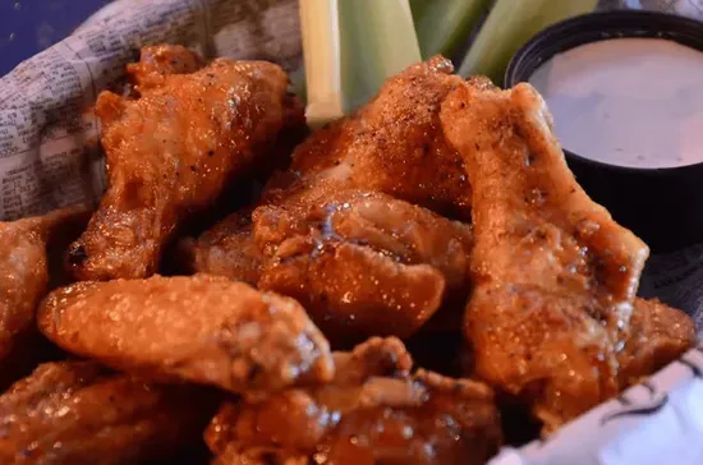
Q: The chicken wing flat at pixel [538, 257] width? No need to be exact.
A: approx. 4 cm
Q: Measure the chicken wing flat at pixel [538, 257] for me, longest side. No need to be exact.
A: approx. 9 cm
